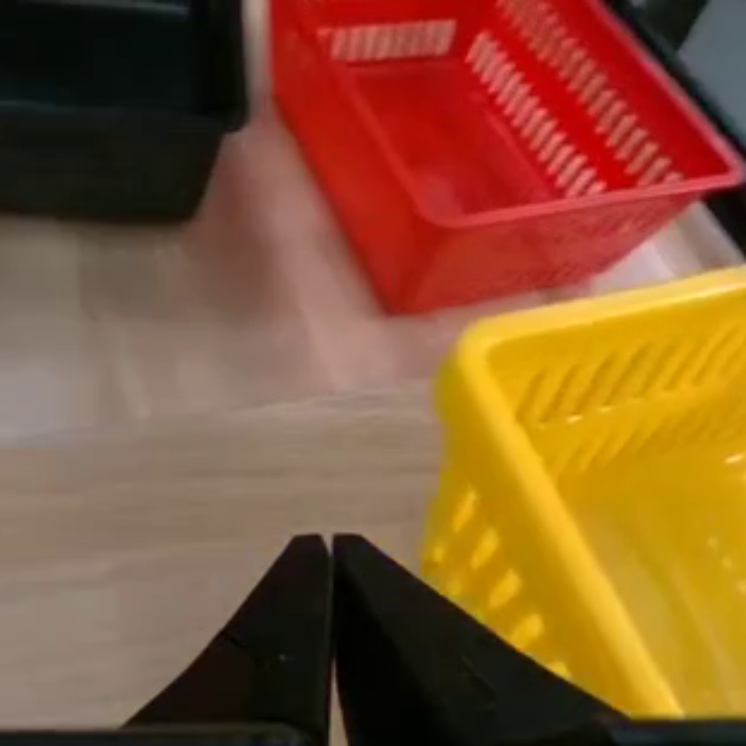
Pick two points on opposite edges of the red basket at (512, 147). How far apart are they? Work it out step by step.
Real size ≈ 13.8 cm
Opposite edges: (308, 155), (732, 155)
Size in pixels = 732 - 308 = 424 px
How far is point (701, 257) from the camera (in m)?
0.300
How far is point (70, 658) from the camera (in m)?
0.147
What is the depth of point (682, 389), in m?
0.163
